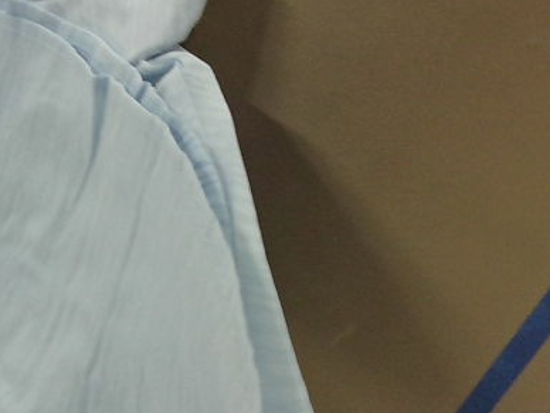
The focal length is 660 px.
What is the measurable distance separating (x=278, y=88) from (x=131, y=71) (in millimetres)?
61

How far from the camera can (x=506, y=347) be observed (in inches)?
10.19

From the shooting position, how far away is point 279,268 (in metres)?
0.28

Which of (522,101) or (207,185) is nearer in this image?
(207,185)

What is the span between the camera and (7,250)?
10.15 inches

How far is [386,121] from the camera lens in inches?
10.12

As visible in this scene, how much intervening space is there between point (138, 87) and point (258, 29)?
0.189ft

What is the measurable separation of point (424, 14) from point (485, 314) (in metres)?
0.12

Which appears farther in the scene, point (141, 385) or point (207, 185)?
point (141, 385)

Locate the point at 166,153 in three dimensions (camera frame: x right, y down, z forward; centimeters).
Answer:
(-3.7, -1.8, 21.9)

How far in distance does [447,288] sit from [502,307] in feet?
0.07

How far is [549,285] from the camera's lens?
25.2cm

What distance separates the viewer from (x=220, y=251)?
0.20 metres

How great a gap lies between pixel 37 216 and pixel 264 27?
11.8 cm

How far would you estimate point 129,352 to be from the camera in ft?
0.79

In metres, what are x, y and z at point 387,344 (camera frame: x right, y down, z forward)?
(0.044, 0.055, 0.272)

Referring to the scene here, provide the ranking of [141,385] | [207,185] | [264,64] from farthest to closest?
1. [264,64]
2. [141,385]
3. [207,185]

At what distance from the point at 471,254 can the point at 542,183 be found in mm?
36

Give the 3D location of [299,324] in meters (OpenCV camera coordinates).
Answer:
(0.010, 0.049, 0.280)

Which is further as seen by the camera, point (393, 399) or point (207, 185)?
point (393, 399)

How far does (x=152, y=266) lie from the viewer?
220 millimetres

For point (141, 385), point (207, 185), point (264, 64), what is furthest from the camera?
point (264, 64)

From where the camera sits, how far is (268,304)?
0.21 metres
